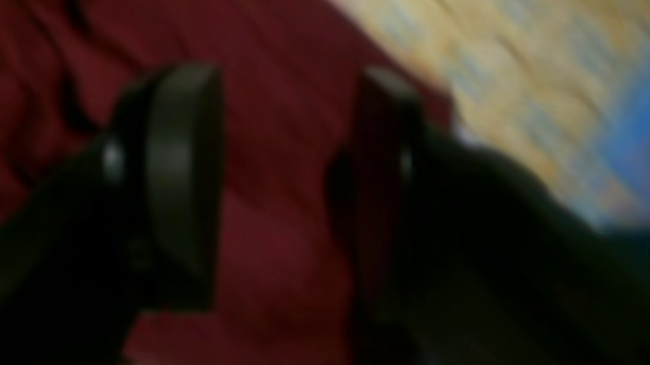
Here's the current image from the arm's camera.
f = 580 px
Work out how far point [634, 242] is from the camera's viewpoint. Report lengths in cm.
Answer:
~18.9 cm
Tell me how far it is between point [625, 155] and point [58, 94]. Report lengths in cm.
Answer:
~19.5 cm
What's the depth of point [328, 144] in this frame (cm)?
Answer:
~20.7 cm
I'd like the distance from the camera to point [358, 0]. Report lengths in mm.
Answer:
~203 mm
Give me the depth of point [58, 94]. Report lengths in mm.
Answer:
~208 mm
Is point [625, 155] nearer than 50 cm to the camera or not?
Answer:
yes
